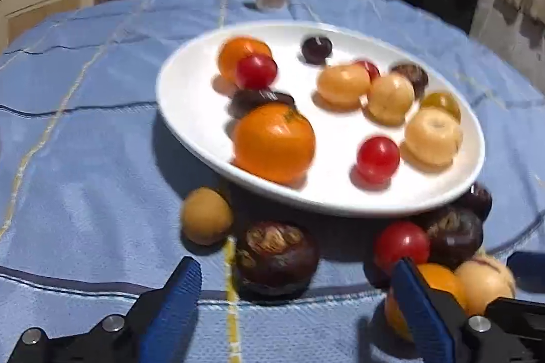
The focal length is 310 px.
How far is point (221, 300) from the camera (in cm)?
13.5
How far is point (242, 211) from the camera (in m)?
0.172
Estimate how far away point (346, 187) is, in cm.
18.8
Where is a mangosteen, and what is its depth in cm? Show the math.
Location: (276, 257)
Edge pixels: (236, 257), (317, 267)
Apparent span = √((317 − 236)² + (267 − 257)²) = 82 px
Real span ≈ 3.7 cm
Depth = focal length × real span / apparent span = 310 × 3.7 / 82 = 14.0 cm
